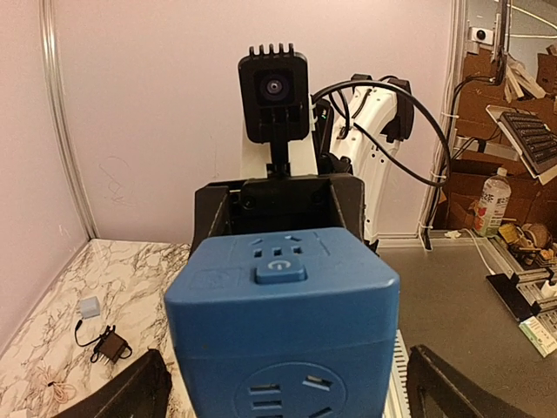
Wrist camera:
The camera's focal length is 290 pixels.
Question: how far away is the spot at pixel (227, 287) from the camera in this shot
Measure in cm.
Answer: Close to 6.9cm.

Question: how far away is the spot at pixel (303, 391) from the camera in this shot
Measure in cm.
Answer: Close to 6.9cm.

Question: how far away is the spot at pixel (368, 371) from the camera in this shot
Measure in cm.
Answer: Close to 6.9cm.

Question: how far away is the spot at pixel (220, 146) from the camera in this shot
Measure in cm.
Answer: Close to 68.9cm.

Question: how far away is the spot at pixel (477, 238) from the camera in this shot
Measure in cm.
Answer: Close to 78.4cm.

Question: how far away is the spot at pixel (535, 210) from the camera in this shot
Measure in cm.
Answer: Close to 199.5cm.

